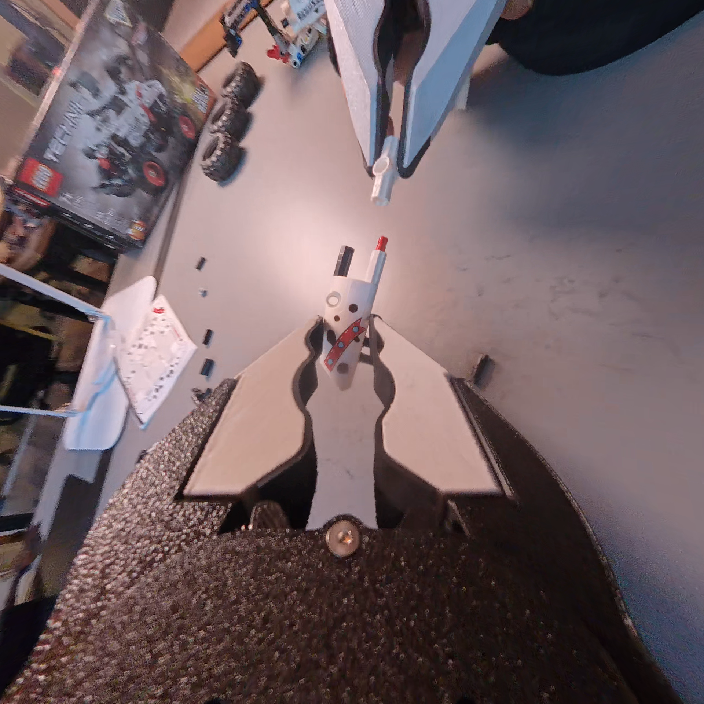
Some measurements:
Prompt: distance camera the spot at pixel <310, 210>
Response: I'd estimate 27 cm.

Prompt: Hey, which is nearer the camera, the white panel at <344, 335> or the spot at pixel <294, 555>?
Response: The spot at pixel <294, 555> is closer.

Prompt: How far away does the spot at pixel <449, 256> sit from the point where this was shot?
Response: Close to 18 cm.

